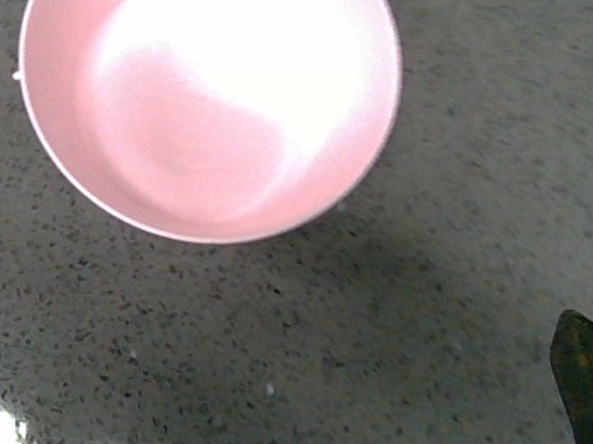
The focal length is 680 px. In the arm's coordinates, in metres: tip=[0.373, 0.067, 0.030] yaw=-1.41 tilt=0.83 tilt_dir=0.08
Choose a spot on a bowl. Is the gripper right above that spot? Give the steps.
Bowl: at (211, 70)
Going straight down, the gripper lands at: (192, 360)
Offset right in the picture ~ 0.005 m
Offset up in the picture ~ 0.106 m
Picture right, in the arm's axes = (cos(yaw), sin(yaw)) = (cos(-1.41), sin(-1.41)) = (0.160, -0.987)
Picture up, in the arm's axes = (-sin(yaw), cos(yaw)) = (0.987, 0.160)
Move = offset right * picture right + offset up * picture up = 0.005 * (0.160, -0.987) + 0.106 * (0.987, 0.160) = (0.105, 0.012) m
Target = tip + move = (0.373, 0.067) + (0.105, 0.012) = (0.478, 0.079) m
Length of the move = sqrt(0.105**2 + 0.012**2) = 0.106 m
Lined up (within 0.02 m)? 0.106 >= 0.02, so no
